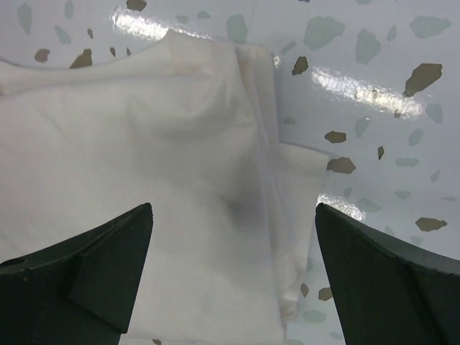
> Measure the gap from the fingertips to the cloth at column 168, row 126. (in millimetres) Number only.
66
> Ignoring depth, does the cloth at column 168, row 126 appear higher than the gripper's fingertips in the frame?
yes
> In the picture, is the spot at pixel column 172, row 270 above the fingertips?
no
